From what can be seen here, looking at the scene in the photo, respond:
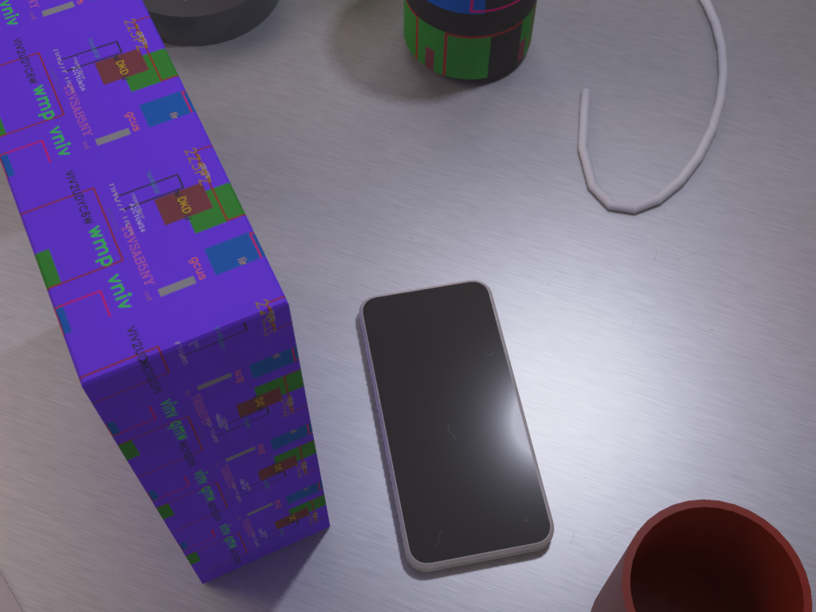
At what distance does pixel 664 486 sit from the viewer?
1.639ft

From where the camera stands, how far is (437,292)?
1.773 ft

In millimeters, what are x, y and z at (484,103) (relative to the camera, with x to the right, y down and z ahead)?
(44, -115, 611)

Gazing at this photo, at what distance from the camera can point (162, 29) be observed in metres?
0.621

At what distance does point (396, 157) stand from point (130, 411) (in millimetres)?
305

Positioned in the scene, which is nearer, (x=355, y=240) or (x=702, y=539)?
(x=702, y=539)

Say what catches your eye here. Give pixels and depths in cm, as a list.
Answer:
- phone [453, 427]: 50.5 cm

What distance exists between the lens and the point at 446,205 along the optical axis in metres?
0.576

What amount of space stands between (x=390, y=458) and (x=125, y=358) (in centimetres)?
21.7

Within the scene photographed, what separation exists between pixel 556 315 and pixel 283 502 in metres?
0.181

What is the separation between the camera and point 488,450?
499 millimetres

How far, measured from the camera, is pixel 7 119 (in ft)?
1.116

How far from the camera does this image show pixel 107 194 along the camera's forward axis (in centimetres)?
32.6

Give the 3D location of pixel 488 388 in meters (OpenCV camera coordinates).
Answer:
(0.039, 0.039, 0.514)

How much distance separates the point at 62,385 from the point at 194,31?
22.4cm

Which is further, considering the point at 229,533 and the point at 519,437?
the point at 519,437

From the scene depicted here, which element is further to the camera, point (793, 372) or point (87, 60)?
point (793, 372)

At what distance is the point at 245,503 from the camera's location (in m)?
0.419
